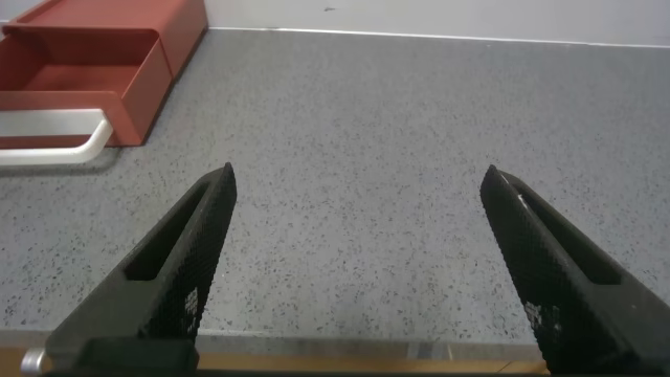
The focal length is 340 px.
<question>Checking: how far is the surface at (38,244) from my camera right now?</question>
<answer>Depth: 309 millimetres.</answer>
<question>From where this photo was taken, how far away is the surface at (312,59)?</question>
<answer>Roughly 557 millimetres from the viewpoint.</answer>
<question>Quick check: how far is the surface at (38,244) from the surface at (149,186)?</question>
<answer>Roughly 106 millimetres.</answer>
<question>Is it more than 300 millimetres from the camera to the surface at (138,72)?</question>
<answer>Yes.</answer>
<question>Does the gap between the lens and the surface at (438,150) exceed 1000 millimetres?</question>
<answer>No.</answer>
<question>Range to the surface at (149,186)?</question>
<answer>Roughly 359 millimetres from the viewpoint.</answer>
